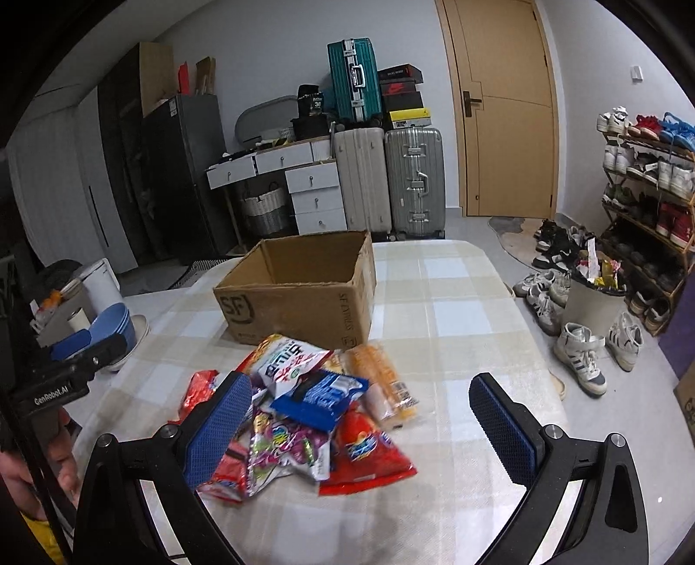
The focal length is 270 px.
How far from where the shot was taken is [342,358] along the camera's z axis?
0.353 m

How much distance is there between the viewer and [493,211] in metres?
2.160

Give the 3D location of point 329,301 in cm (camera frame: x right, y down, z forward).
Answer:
(-3.6, 0.0, 31.9)

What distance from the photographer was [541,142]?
163.7cm

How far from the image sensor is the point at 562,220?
1888 mm

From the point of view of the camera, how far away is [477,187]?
206.4 cm

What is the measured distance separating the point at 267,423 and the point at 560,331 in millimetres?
1158

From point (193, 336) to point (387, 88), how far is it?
74.92 inches

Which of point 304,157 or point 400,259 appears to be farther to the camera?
point 304,157

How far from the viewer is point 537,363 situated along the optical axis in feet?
0.971

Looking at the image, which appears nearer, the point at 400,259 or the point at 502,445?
the point at 502,445

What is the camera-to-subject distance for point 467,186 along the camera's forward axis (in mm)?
2075

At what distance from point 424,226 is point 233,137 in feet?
6.444

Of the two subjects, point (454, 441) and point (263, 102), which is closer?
point (454, 441)

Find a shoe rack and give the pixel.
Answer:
(647, 209)

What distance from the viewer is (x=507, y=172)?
1912 millimetres

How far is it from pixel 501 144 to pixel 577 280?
166.3cm

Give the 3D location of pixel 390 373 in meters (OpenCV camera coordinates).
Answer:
(0.034, 0.079, 0.289)
